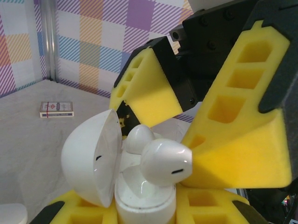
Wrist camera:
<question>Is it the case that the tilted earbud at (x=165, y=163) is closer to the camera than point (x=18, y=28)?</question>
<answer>Yes.</answer>
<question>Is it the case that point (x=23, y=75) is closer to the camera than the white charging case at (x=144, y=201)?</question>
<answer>No.</answer>
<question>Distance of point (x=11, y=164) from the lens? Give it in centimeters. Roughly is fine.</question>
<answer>Estimated at 37 cm.</answer>
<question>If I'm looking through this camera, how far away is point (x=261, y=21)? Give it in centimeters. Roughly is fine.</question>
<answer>Point (x=261, y=21) sits about 7 cm away.</answer>
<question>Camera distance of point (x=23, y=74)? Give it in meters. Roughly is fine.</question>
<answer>Around 0.65 m.</answer>
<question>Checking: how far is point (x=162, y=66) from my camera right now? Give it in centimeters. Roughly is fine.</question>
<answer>Roughly 13 cm from the viewpoint.</answer>
